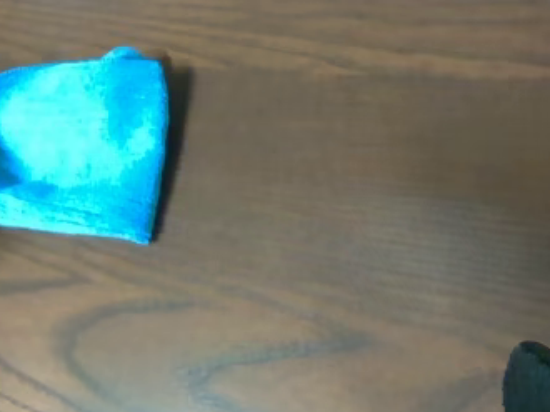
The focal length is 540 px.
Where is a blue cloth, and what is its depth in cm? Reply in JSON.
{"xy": [62, 137], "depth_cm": 39.4}
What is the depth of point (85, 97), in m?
0.39
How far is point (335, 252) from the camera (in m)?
0.33
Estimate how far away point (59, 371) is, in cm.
35.2
